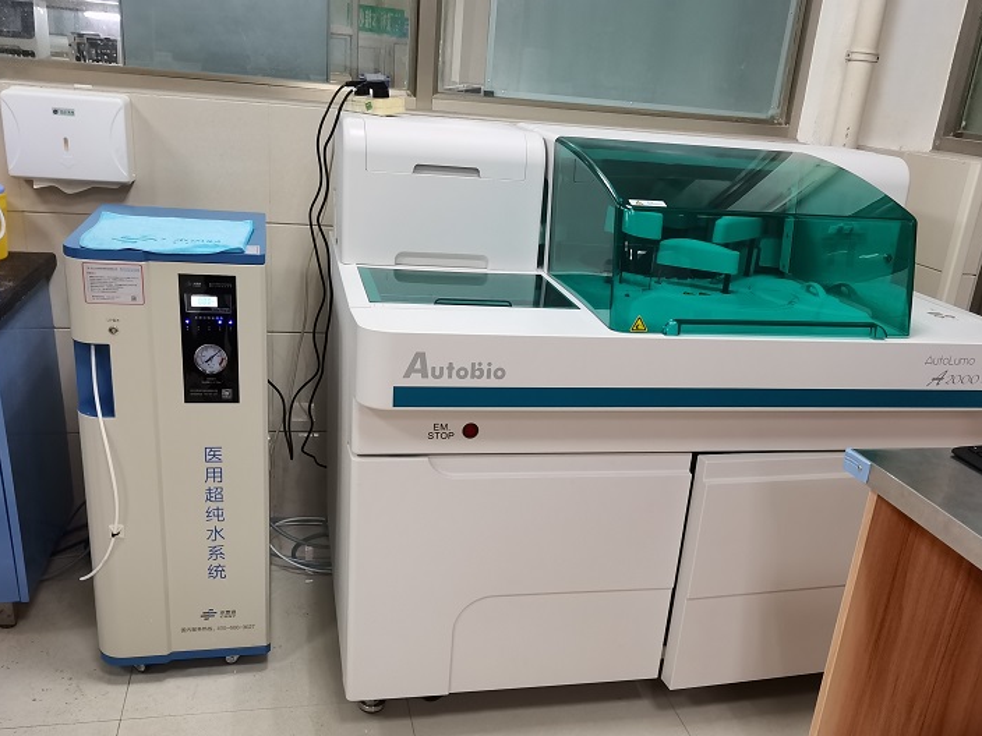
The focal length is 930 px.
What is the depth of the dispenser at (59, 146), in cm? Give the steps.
Opposite edges: (3, 139), (132, 139)
Real size: about 31.3 cm
Size in pixels = 132 - 3 = 129 px
Distance = focal length * real size / size in pixels = 930 * 31.3 / 129 = 225.7 cm
